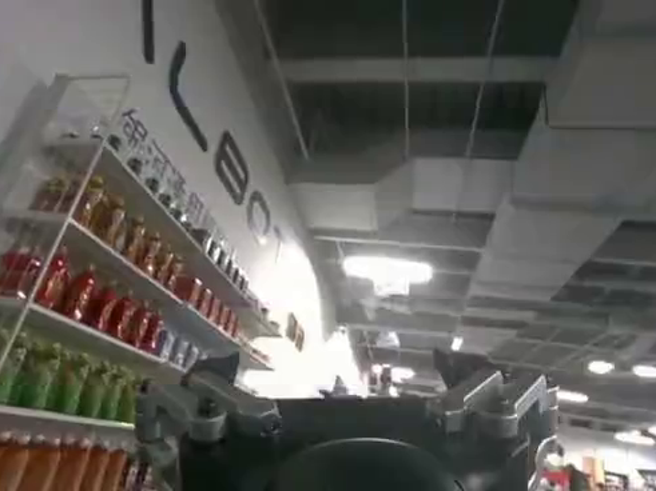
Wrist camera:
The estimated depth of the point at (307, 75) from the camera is 4.12m.
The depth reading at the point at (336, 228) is 6.01m.
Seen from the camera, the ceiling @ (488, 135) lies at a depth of 4.79m.
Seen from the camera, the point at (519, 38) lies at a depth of 3.59m.
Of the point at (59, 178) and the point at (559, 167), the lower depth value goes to the point at (59, 178).
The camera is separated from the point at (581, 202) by 4.36m.
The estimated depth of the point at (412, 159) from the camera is 4.96m.
